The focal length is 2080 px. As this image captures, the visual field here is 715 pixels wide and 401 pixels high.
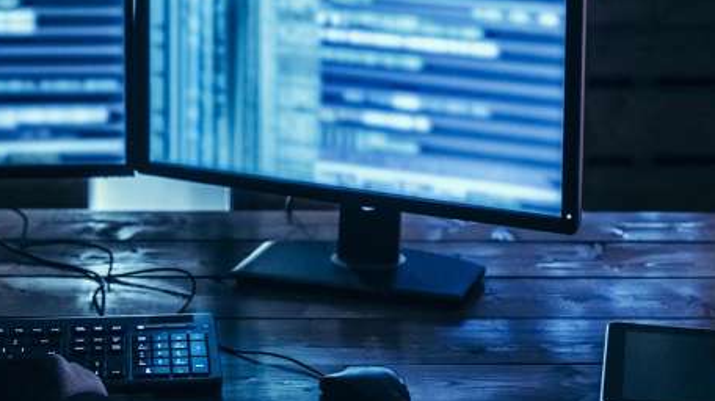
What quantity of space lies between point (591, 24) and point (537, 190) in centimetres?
207

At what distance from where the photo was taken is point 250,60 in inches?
89.0

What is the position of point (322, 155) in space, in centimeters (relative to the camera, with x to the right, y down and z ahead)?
(-4, -5, 225)

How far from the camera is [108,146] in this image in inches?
91.9

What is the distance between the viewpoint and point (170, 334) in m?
1.94

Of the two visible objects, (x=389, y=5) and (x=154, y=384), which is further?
(x=389, y=5)

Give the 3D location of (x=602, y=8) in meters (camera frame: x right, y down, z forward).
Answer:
(0.48, -0.38, 4.16)

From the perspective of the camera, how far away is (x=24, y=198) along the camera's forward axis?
174 inches

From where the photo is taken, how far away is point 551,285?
7.37ft

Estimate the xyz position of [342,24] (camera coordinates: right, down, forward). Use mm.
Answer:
(-16, -186, 2211)

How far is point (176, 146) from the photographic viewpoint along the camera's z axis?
231cm

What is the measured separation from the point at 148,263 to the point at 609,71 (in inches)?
81.3

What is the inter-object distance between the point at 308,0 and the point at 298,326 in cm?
37

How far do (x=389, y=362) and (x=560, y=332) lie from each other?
205mm

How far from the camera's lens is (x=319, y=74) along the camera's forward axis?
2235 millimetres

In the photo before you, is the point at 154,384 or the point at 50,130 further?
the point at 50,130

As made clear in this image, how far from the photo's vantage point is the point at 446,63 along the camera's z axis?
2.16 meters

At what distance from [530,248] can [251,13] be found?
1.44 ft

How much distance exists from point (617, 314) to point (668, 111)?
7.02 ft

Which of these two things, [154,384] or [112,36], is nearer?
[154,384]

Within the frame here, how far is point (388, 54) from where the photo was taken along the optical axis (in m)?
2.19
